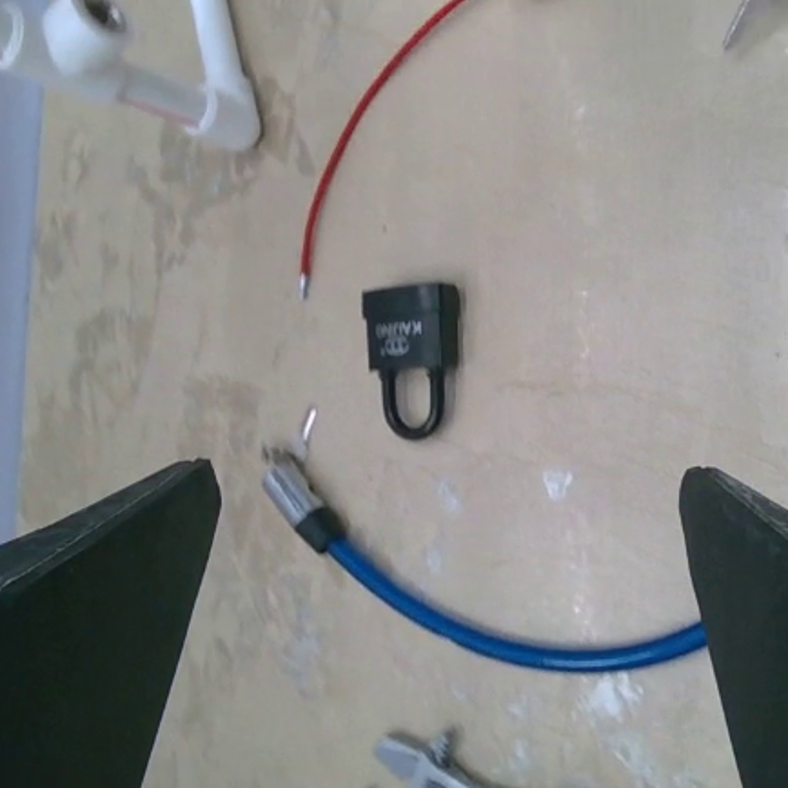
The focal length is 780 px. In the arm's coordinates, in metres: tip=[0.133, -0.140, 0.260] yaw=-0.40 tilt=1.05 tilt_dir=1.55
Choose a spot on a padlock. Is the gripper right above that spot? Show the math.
Padlock: pixel (411, 353)
Going straight down, the gripper lands at: (761, 458)
Error right in the image ≈ -0.182 m
Error up in the image ≈ 0.056 m
Image right, in the arm's axes = (cos(yaw), sin(yaw)) = (cos(-0.40), sin(-0.40)) = (0.921, -0.389)
Image up, in the arm's axes = (-sin(yaw), cos(yaw)) = (0.389, 0.921)
Move = error right × image right + error up × image up = -0.182 × (0.921, -0.389) + 0.056 × (0.389, 0.921) = (-0.146, 0.122) m
New position = tip + move = (0.133, -0.140) + (-0.146, 0.122) = (-0.013, -0.018) m
Length of the move = √((-0.146)² + 0.122²) = 0.190 m
Lined up (within 0.02 m)? 0.190 ≥ 0.02, so no
